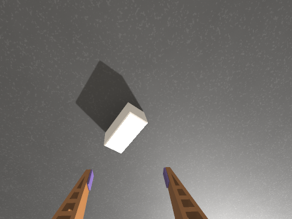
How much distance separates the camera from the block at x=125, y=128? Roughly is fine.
0.20 m

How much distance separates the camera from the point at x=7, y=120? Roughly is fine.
0.20 m

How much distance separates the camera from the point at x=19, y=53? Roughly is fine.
0.17 m

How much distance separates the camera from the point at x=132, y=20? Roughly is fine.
0.18 m

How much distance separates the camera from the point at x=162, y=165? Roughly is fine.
0.30 m

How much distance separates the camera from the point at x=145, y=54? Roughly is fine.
0.20 m

